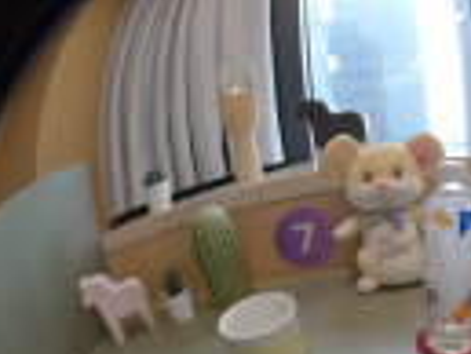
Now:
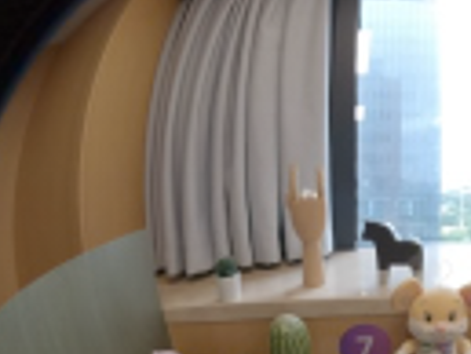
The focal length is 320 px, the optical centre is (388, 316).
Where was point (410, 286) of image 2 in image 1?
[344, 146]
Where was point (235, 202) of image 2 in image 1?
[176, 126]
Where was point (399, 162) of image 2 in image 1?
[355, 72]
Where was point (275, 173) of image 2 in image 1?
[215, 91]
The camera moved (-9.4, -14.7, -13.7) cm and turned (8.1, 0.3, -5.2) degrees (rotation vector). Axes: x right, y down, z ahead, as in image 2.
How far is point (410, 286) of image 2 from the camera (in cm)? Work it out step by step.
In image 1: (344, 146)
Lens distortion: too large to triangulate
Depth by eye ≈ 61.0 cm
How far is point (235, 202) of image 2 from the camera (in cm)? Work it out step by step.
In image 1: (176, 126)
Lens distortion: too large to triangulate
Depth by eye ≈ 79.3 cm
